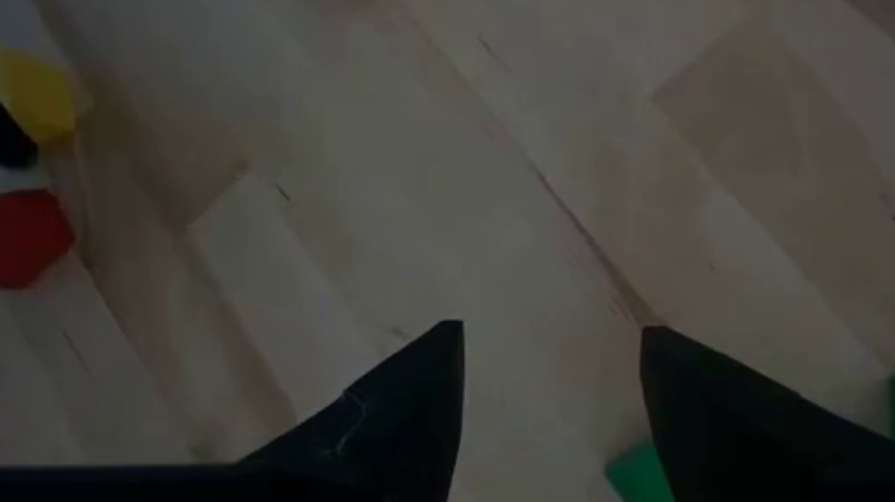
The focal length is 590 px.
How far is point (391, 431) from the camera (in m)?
0.065
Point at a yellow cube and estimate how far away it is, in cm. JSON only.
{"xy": [29, 86], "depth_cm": 25.2}
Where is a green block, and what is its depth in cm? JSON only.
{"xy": [635, 474], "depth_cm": 18.6}
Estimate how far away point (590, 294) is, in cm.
21.0
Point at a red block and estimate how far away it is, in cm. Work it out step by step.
Location: (18, 226)
Edge pixels: (2, 195), (41, 272)
Size in pixels = √((41 - 2)² + (272 - 195)²) = 86 px
Real size ≈ 3.7 cm
Distance from the camera = focal length × real size / size in pixels = 590 × 3.7 / 86 = 25.4 cm
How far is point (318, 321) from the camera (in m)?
0.233
